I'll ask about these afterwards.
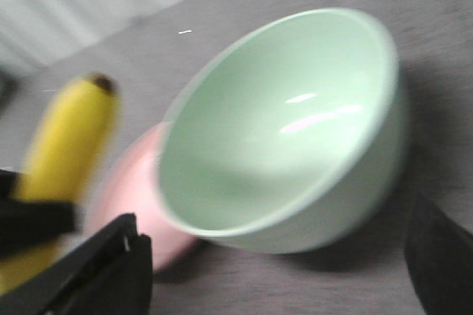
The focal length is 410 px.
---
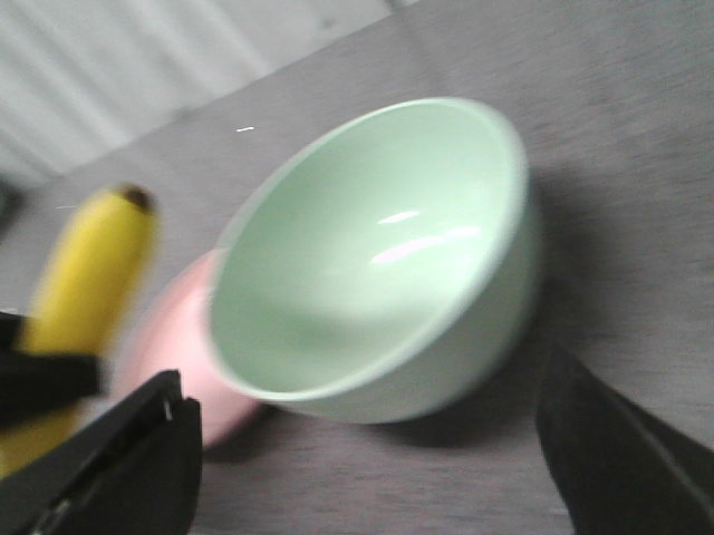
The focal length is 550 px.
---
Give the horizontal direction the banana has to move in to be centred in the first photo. right
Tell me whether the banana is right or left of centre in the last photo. left
